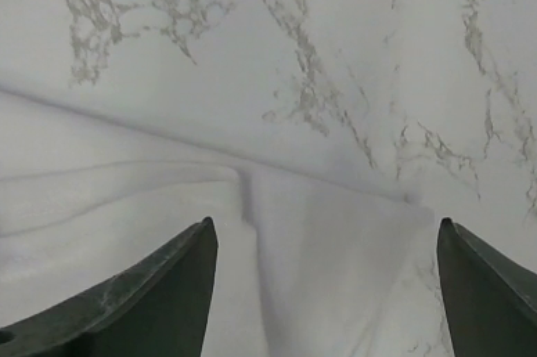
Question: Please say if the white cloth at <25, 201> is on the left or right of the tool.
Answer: left

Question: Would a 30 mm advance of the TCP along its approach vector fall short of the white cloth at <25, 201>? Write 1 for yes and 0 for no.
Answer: 1

